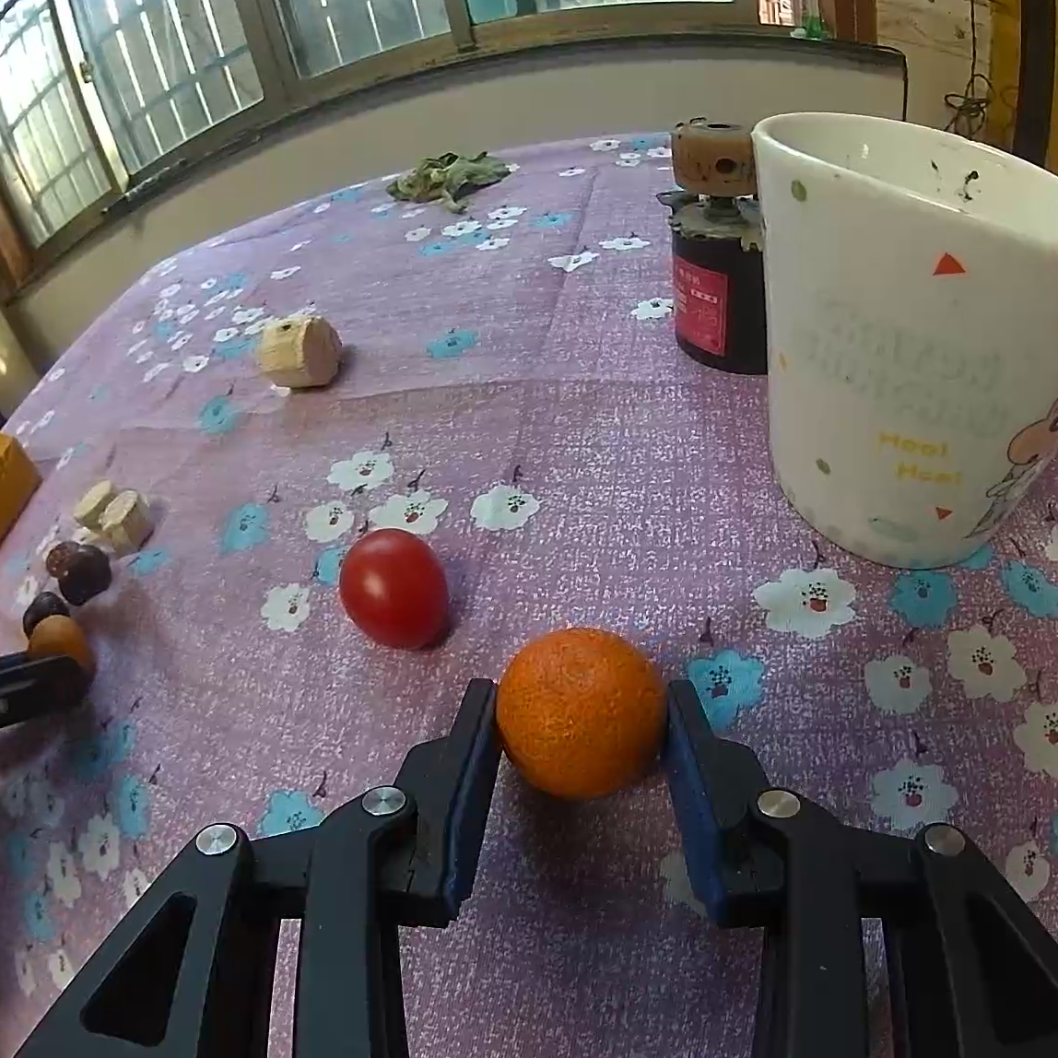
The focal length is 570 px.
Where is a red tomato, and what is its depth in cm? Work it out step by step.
Pixel: (392, 580)
Edge pixels: (393, 529), (393, 647)
Size in pixels = 647 - 529 = 118 px
True size ≈ 3.0 cm
Distance from the camera = focal length · true size / size in pixels = 570 · 3.0 / 118 = 14.5 cm
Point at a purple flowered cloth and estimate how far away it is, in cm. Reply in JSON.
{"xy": [1052, 697], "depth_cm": 10.6}
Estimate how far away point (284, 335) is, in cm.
21.5
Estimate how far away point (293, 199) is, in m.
1.036
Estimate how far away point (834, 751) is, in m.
0.114
